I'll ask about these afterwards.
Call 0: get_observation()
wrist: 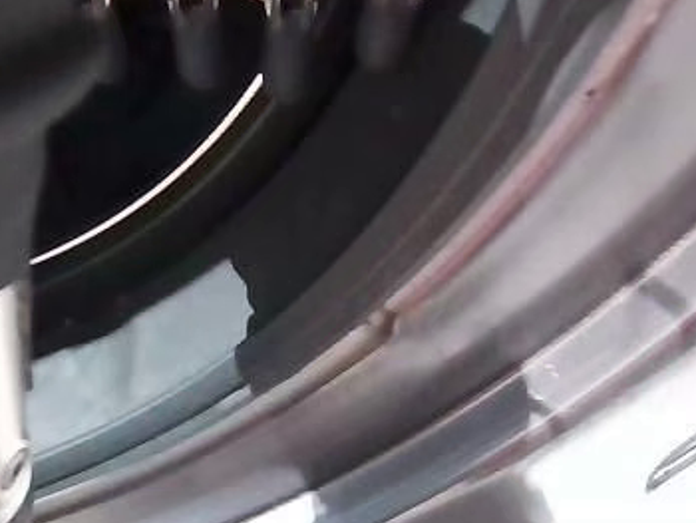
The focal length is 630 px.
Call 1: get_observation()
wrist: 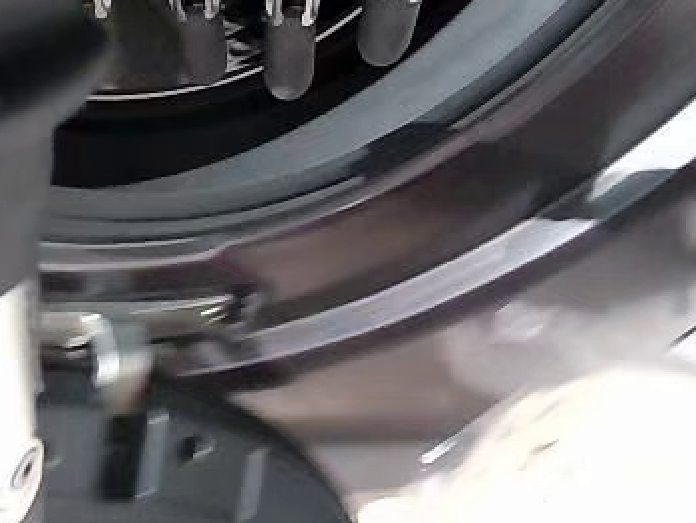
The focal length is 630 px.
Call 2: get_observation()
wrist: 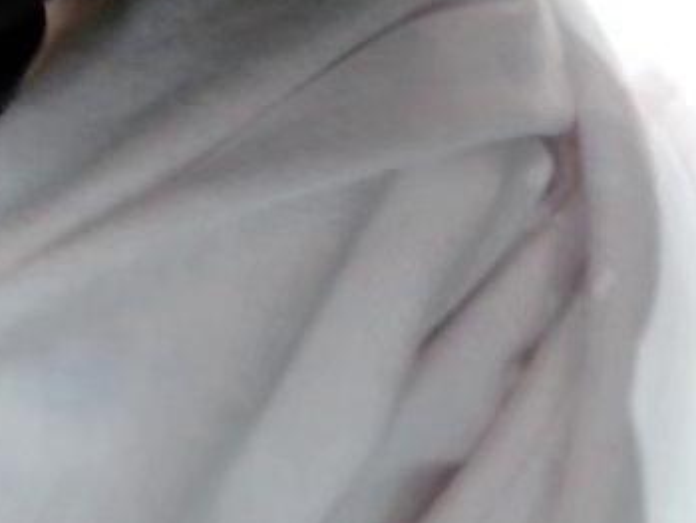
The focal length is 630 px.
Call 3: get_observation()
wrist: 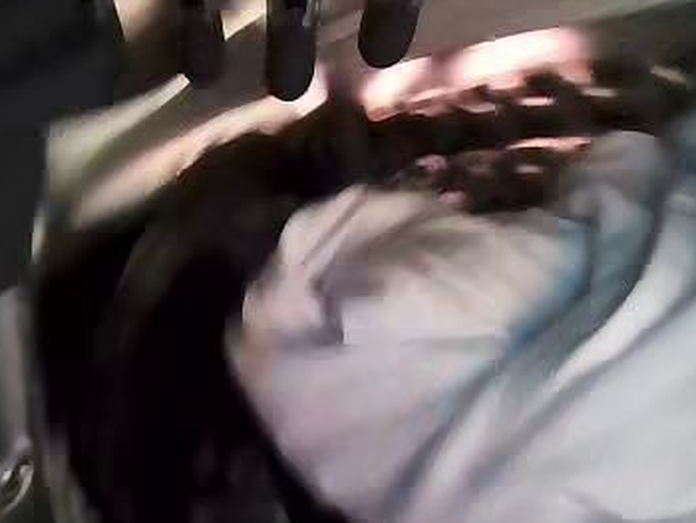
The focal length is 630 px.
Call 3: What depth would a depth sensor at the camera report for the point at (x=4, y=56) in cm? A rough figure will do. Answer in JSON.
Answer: {"estimate_cm": 5}
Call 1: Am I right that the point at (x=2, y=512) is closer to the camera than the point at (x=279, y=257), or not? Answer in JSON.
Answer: {"estimate": true}
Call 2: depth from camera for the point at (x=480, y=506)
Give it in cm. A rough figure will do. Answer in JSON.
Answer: {"estimate_cm": 8}
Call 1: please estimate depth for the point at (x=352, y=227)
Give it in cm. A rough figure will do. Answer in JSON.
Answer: {"estimate_cm": 24}
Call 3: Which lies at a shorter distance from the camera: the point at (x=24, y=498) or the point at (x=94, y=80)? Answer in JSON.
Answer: {"estimate": "point at (x=94, y=80)"}
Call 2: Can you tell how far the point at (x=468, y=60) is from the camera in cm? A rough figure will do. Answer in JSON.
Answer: {"estimate_cm": 8}
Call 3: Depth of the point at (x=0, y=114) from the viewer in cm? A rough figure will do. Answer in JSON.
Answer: {"estimate_cm": 5}
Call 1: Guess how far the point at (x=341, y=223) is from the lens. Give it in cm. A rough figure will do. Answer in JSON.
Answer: {"estimate_cm": 23}
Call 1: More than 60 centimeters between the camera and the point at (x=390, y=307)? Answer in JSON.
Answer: {"estimate": false}
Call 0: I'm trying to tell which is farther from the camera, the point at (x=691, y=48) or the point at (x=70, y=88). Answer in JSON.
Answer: {"estimate": "point at (x=691, y=48)"}
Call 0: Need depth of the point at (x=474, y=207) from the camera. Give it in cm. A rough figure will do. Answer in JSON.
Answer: {"estimate_cm": 13}
